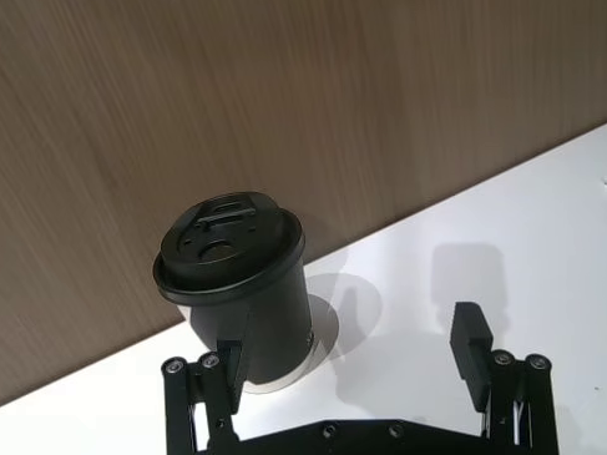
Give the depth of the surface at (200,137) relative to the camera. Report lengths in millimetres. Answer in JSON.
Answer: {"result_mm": 350}
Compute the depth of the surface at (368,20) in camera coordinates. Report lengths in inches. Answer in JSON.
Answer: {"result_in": 14.3}
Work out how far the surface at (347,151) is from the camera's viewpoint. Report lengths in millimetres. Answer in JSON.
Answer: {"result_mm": 401}
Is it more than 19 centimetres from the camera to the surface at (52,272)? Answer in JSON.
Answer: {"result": true}
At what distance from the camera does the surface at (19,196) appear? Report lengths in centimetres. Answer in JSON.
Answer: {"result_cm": 31.9}
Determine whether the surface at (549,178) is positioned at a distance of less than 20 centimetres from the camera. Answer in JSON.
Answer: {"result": false}
